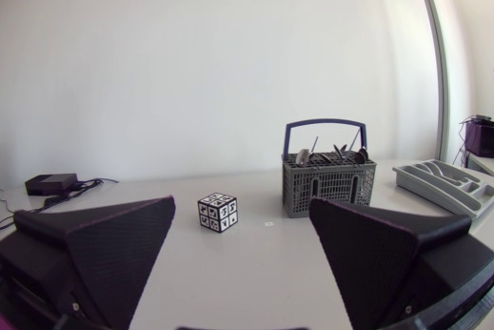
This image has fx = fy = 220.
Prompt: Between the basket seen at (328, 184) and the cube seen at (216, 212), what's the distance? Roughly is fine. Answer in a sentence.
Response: The distance is about 25 cm.

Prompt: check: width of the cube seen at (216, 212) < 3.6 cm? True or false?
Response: False.

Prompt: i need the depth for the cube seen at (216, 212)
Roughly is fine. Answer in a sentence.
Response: I'd estimate 42 cm.

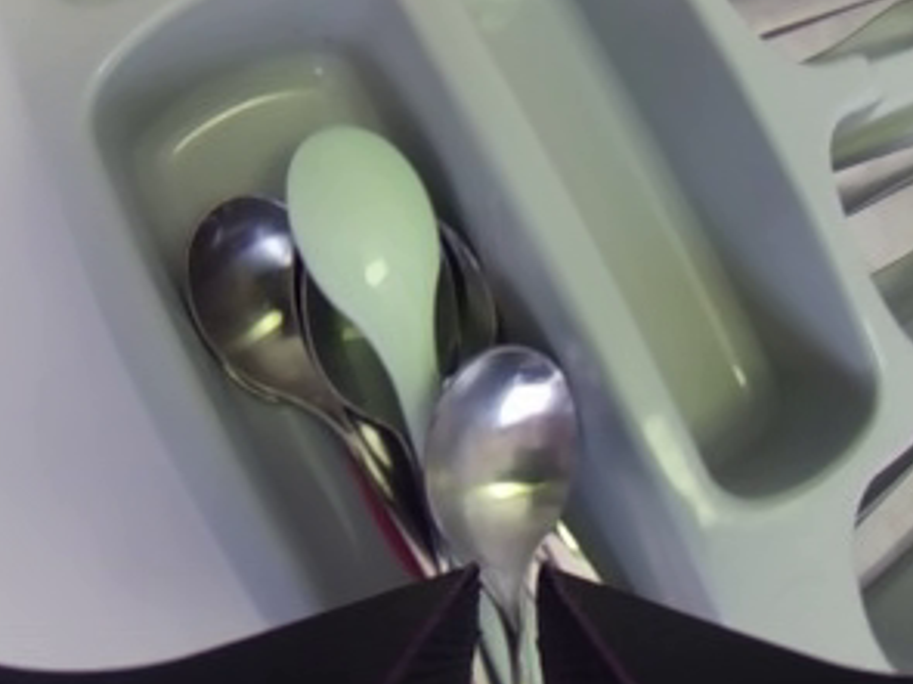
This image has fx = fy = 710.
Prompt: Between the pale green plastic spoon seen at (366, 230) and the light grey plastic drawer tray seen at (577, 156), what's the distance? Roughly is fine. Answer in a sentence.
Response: The distance is about 5 cm.

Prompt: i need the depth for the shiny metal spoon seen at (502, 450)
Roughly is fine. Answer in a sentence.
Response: I'd estimate 11 cm.

